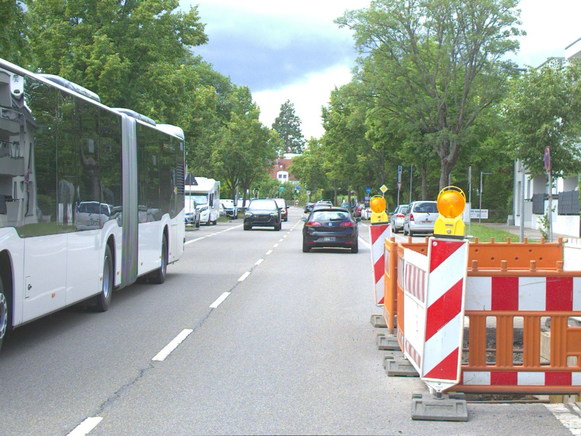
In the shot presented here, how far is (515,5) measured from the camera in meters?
66.8

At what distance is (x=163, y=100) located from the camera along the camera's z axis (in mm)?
49399

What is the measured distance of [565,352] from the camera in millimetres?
13348

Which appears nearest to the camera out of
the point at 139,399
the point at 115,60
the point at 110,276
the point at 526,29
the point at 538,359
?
the point at 139,399

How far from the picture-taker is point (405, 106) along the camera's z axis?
69938 mm

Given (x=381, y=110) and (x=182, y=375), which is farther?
(x=381, y=110)

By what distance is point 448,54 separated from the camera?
242 feet

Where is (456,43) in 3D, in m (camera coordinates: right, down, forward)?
(9.99, -10.42, 74.64)

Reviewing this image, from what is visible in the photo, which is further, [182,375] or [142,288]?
[142,288]

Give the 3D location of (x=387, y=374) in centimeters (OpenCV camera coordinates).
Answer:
(89, 143, 1145)

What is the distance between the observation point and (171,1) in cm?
4866

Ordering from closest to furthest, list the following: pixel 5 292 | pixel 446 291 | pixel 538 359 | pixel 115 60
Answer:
pixel 446 291
pixel 5 292
pixel 538 359
pixel 115 60

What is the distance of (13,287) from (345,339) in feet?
14.3

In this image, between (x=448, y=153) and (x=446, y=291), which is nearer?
(x=446, y=291)

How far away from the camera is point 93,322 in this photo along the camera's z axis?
52.9ft

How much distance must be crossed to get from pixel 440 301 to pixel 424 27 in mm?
59773

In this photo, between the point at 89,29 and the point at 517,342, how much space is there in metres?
35.9

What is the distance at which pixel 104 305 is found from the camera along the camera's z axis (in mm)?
17301

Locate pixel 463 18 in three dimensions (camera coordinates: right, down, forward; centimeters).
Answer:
(943, -1080, 6781)

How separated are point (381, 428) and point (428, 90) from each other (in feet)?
210

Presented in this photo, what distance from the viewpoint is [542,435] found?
8544mm

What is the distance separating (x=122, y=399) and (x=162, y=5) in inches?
1574

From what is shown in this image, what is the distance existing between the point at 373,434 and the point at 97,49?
41190 millimetres
